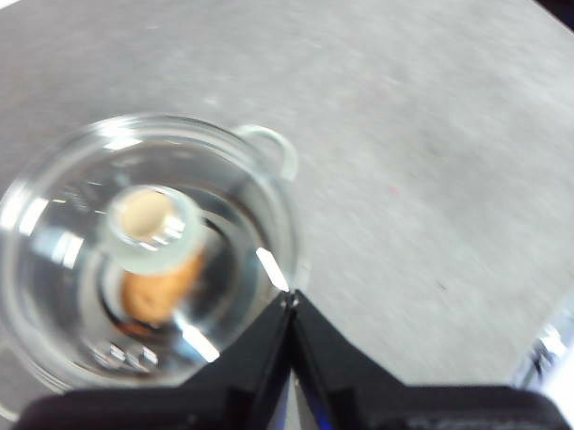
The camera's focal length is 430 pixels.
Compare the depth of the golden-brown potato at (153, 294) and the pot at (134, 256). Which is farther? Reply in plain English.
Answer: The golden-brown potato is the more distant one.
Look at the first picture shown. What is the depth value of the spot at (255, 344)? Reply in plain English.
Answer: 9.4 cm or so.
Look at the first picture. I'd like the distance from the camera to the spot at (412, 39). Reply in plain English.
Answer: That's 66.2 cm.
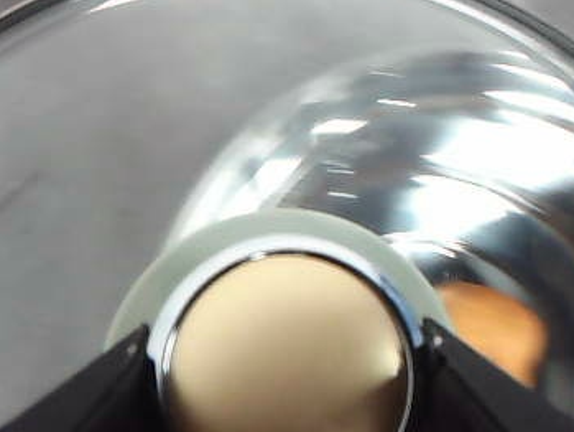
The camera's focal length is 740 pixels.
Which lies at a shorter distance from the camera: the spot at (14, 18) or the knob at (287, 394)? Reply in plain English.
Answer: The knob at (287, 394) is nearer.
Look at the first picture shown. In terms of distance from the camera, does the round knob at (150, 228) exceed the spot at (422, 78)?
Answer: No
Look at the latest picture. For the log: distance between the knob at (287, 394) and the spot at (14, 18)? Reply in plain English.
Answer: My estimate is 12.1 cm.
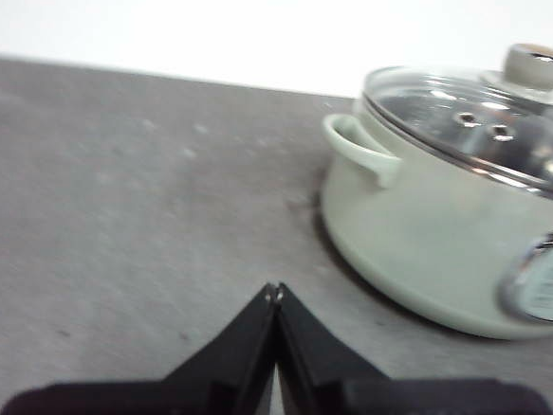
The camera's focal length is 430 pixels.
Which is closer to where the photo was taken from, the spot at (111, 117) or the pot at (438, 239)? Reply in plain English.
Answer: The pot at (438, 239) is nearer the lens.
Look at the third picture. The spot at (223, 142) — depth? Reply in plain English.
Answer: It's roughly 53.2 cm from the lens.
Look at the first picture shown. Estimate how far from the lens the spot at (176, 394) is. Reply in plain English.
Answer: Roughly 5.6 cm from the viewpoint.
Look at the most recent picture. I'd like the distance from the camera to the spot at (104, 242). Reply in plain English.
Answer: Its depth is about 34.5 cm.
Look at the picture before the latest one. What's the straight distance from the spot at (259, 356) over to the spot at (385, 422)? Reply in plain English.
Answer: The distance is about 2.1 cm.
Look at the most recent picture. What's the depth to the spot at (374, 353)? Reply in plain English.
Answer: 30.7 cm, roughly.
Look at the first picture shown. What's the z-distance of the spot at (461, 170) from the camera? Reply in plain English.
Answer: Depth: 58.6 cm.
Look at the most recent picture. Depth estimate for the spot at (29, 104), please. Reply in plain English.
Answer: 51.3 cm from the camera.
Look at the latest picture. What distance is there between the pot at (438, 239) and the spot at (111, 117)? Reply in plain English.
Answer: approx 41.3 cm
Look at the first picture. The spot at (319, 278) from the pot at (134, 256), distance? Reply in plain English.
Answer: About 25.2 cm.
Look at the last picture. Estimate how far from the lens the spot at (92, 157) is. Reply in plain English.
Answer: Roughly 44.4 cm from the viewpoint.
